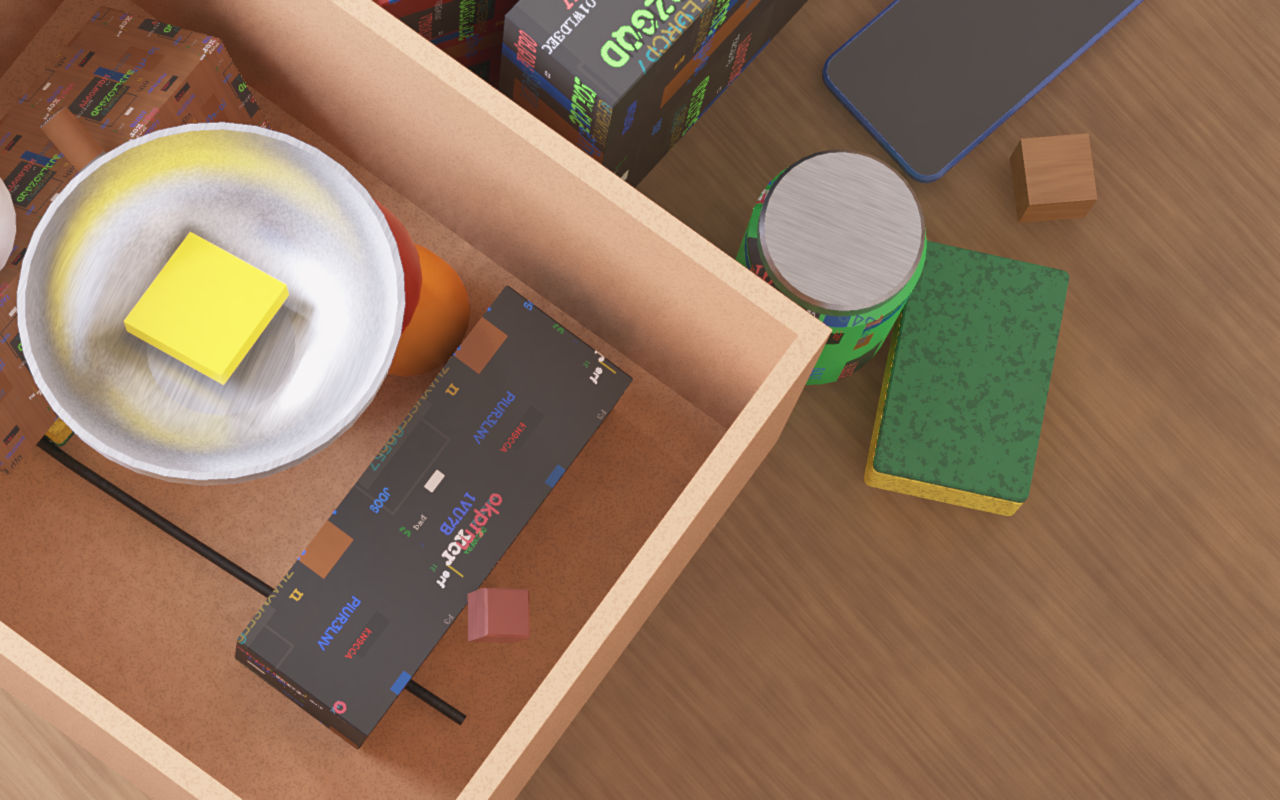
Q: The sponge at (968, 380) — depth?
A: 1.65 meters
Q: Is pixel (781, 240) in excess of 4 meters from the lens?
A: no
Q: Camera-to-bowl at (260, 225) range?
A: 1.53 meters
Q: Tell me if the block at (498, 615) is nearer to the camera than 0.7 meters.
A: no
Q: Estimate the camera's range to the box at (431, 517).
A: 1.57 meters
